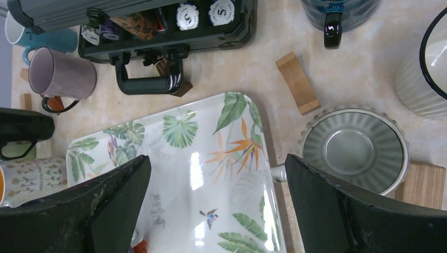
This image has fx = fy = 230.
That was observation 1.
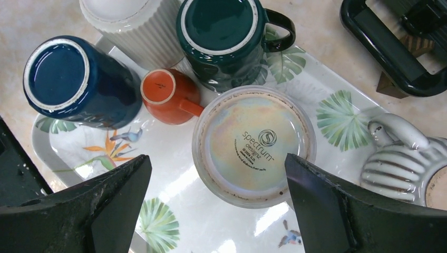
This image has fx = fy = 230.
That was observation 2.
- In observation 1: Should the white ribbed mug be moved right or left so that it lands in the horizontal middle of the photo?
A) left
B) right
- A
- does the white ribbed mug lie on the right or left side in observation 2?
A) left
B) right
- A
